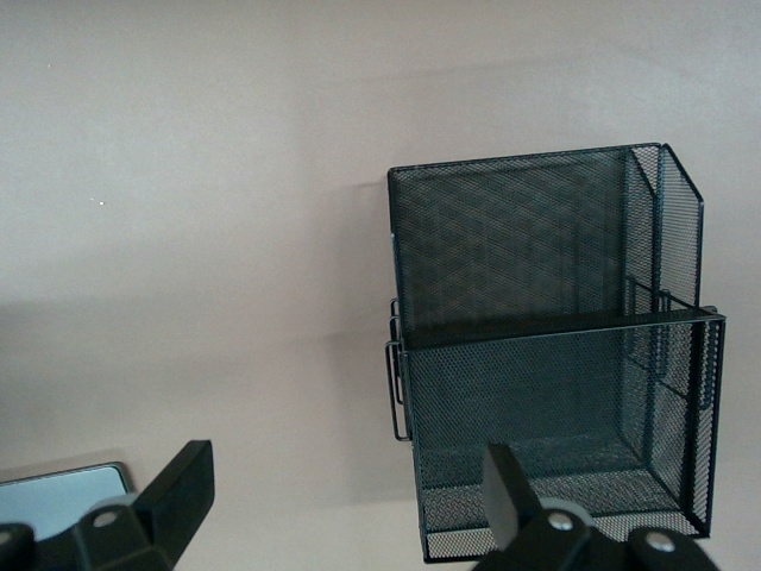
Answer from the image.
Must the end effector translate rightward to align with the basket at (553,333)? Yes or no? yes
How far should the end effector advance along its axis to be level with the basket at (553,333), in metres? About 0.175 metres along the axis.
